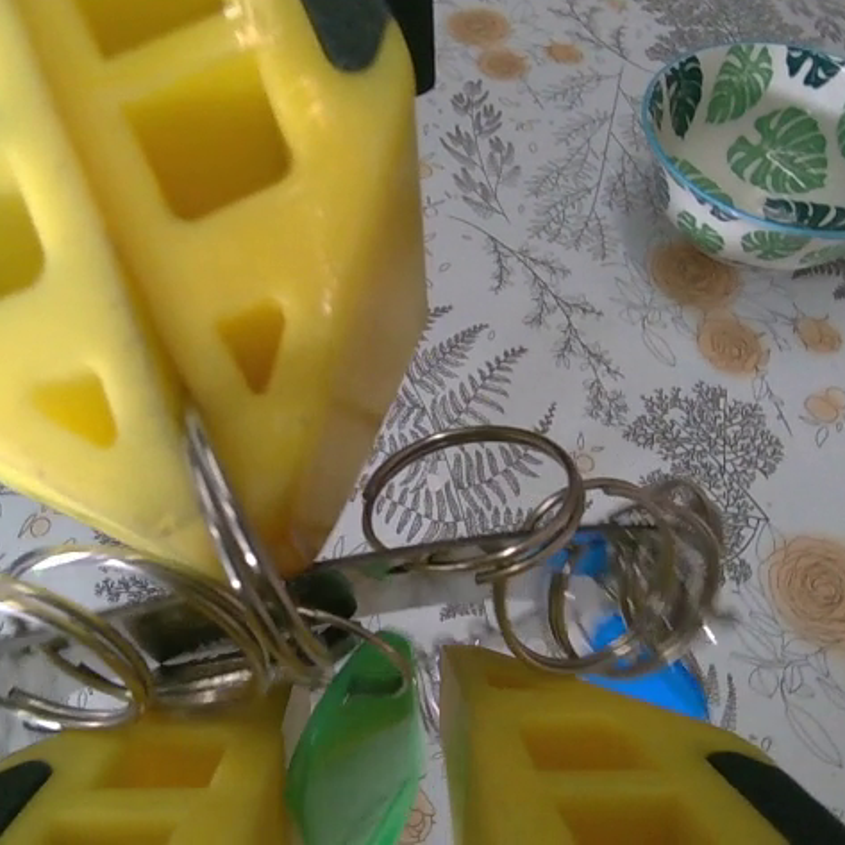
(1) I wonder which is closer to the gripper fingertips, the blue key near <661, 686> or the leaf-patterned bowl near <781, 142>.
Solution: blue key
